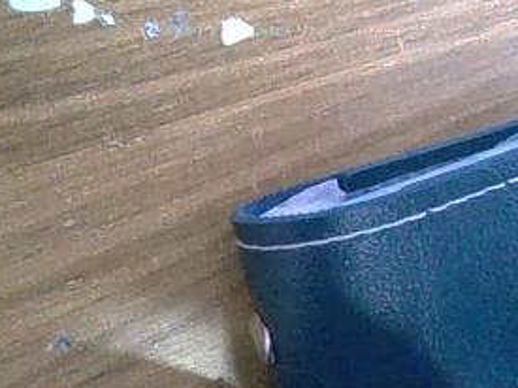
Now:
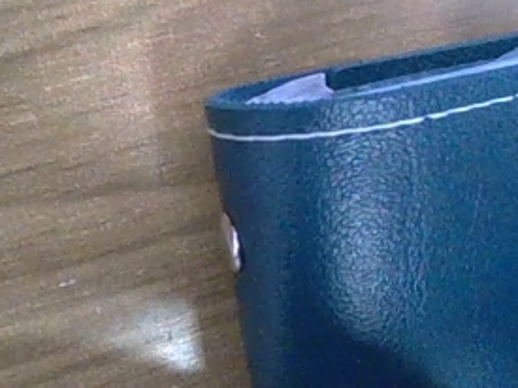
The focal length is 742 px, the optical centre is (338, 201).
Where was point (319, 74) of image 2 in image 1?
moved
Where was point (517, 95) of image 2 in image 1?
moved
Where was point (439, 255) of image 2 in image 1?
moved
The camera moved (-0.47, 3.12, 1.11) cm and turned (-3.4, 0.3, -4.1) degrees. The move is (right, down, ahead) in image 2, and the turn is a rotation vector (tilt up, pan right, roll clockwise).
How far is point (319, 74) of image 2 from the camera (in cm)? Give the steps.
Match in image 1: it moved, so can't triangulate
Estimated depth ~ 8.8 cm
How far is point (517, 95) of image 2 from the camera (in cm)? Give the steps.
Match in image 1: it moved, so can't triangulate
Estimated depth ~ 8.3 cm
